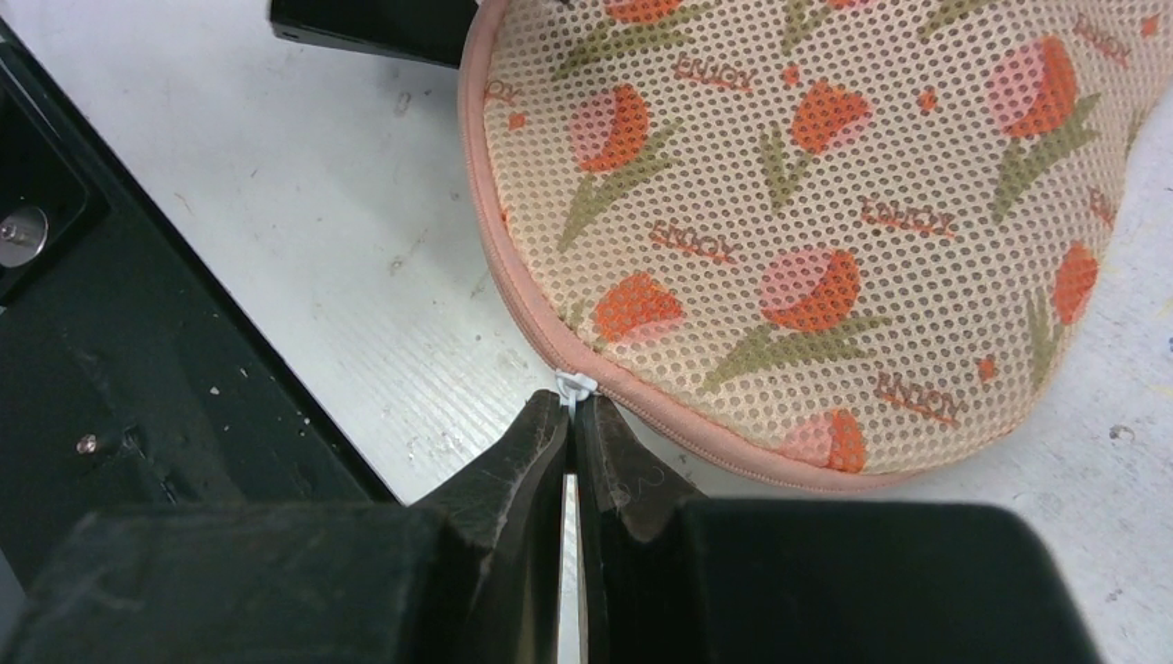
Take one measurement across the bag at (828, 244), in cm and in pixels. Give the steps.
Physical size ≈ 15.9 cm
Edges: (484, 244), (1107, 244)
Size in pixels = 1107 − 484 = 623 px
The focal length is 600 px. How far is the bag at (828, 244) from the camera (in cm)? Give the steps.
Depth = focal length × physical size ÷ size in pixels = 600 × 15.9 ÷ 623 = 15.3 cm
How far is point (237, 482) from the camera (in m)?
0.229
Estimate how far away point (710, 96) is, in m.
0.164
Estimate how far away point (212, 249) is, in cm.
25.7
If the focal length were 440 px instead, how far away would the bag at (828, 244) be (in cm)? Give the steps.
Depth = focal length × physical size ÷ size in pixels = 440 × 15.9 ÷ 623 = 11.2 cm
